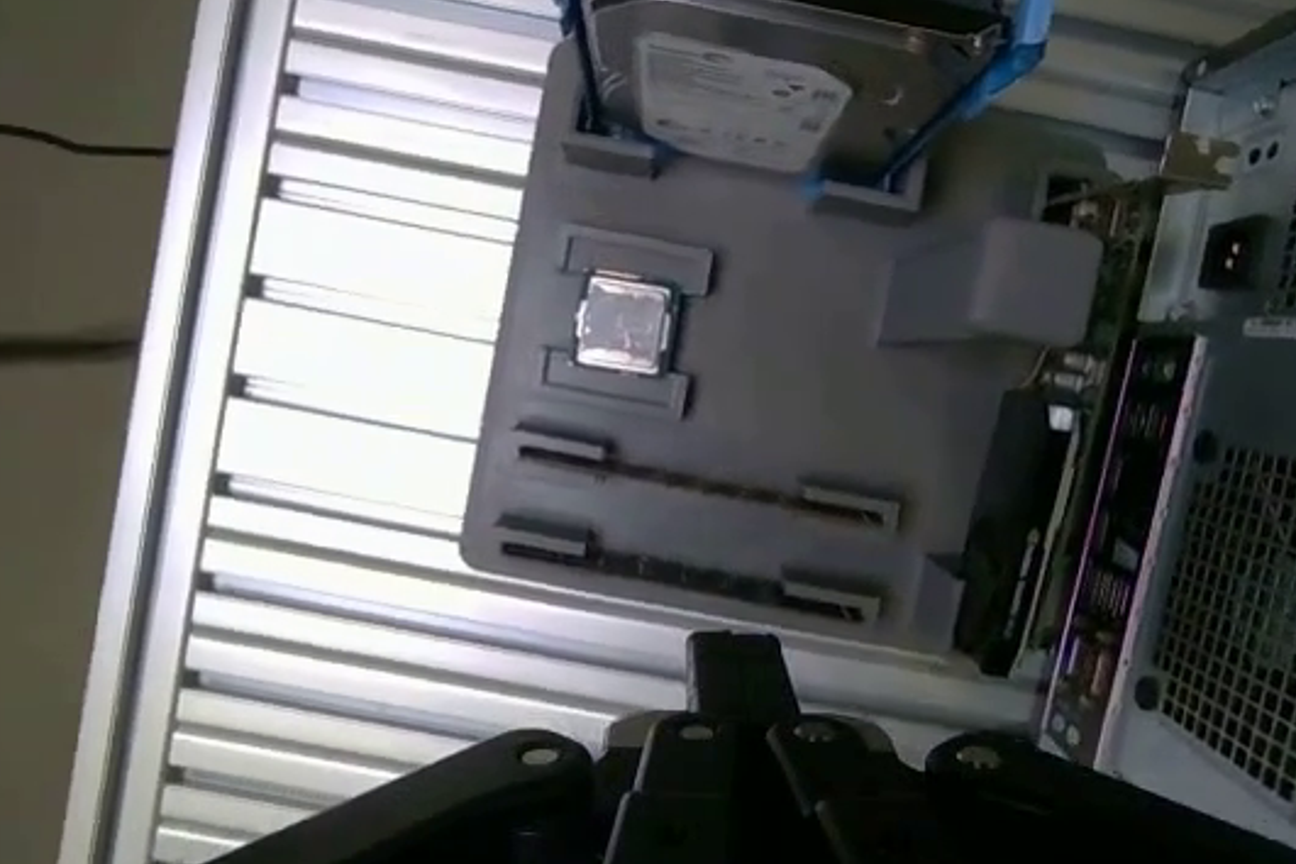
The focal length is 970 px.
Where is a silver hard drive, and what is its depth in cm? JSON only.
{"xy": [774, 84], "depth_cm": 26.3}
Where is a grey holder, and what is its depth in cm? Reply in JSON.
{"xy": [738, 418], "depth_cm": 36.7}
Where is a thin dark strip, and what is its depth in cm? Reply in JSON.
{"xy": [701, 484], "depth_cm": 36.6}
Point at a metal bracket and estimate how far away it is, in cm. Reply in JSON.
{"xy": [1197, 164], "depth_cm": 24.8}
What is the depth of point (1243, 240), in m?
0.330
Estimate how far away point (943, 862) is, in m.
0.082
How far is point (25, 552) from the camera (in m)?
1.192
